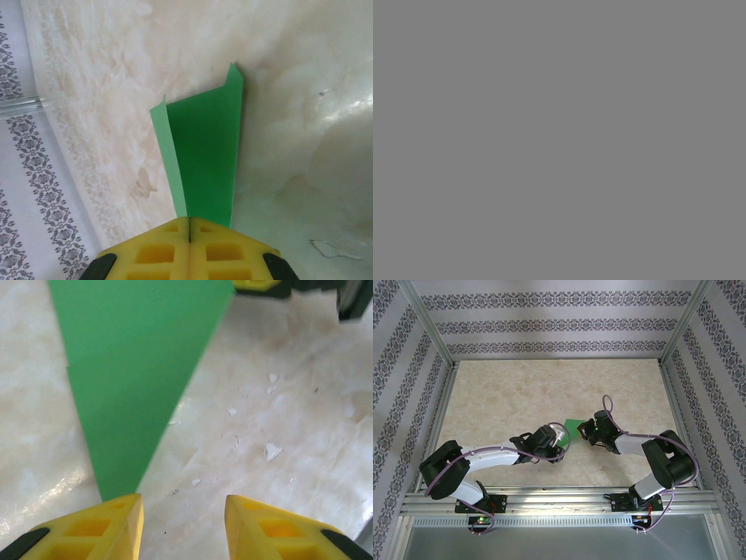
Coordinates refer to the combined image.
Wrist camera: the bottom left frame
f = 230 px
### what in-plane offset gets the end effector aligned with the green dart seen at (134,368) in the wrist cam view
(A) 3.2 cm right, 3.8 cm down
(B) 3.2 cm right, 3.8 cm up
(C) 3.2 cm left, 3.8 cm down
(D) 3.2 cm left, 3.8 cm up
D

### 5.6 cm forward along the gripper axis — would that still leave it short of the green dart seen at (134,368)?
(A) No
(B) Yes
B

